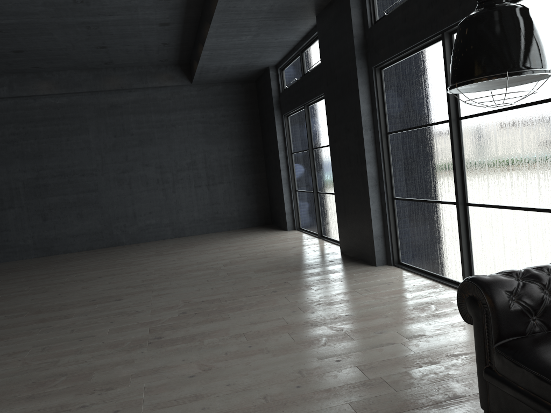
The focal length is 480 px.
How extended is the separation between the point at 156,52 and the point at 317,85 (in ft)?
13.9

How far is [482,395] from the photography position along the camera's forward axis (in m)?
2.64

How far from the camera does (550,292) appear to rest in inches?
101

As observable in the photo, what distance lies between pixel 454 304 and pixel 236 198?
8442mm

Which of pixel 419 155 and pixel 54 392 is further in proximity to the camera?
pixel 419 155

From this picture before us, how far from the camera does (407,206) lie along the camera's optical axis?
6078 mm

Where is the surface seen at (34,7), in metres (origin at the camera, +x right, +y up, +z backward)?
(-3.68, 2.95, -7.27)

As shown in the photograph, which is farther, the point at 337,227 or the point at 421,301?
the point at 337,227

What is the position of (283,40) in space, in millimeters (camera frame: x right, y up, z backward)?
(153, 2976, -8781)

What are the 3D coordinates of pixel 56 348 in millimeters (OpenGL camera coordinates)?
(-2129, -1432, -4643)

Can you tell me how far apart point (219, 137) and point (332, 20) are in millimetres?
5939

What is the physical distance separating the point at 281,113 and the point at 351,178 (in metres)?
4.45

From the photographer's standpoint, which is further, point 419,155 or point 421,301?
point 419,155

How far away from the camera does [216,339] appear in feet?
14.4

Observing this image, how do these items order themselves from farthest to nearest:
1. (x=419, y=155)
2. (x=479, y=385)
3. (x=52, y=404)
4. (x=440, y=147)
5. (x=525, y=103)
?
(x=419, y=155) → (x=440, y=147) → (x=525, y=103) → (x=52, y=404) → (x=479, y=385)

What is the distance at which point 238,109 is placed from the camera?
12428 millimetres

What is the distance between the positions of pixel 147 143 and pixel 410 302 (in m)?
8.79

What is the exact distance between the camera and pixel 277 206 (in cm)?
1188

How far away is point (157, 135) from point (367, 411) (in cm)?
1021

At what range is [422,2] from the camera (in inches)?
197

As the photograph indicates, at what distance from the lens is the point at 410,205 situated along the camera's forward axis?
19.6 feet

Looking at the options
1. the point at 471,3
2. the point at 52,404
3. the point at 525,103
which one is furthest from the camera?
the point at 471,3

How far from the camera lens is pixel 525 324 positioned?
2532 mm
